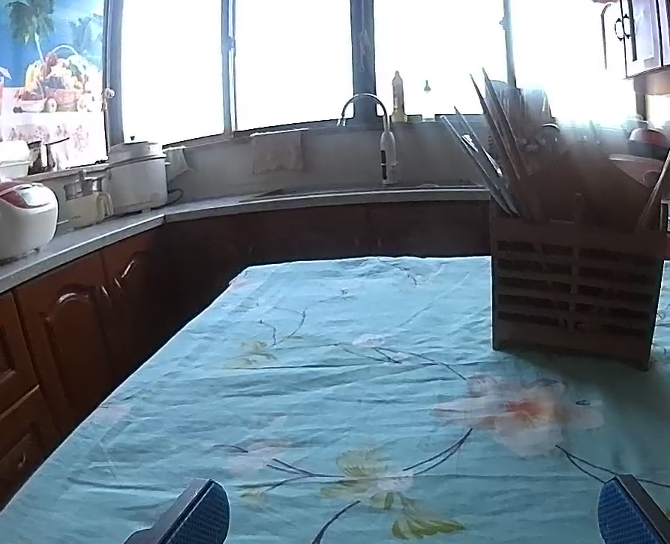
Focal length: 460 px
Which is farther out, the spot at (301, 451) or the spot at (453, 353)?
Options: the spot at (301, 451) | the spot at (453, 353)
-> the spot at (453, 353)
Please verify whether the lens is less than 15 feet from the spot at (250, 141).
Options: Yes | No
-> Yes
Along the viewing direction, how far away is the spot at (251, 318)?
Options: 1.7 feet | 2.9 feet | 1.0 feet | 0.6 feet
-> 1.7 feet
Of the spot at (202, 305) and the spot at (222, 158), which has the smaller depth?
Options: the spot at (202, 305) | the spot at (222, 158)
-> the spot at (202, 305)
Give the depth of the spot at (536, 79) relative to the camera.
Options: 6.1 feet | 12.4 feet
-> 6.1 feet
Distance of the spot at (301, 451) relative to the spot at (536, 79)?
Options: 14.1 feet | 28.8 feet | 6.9 feet
-> 6.9 feet
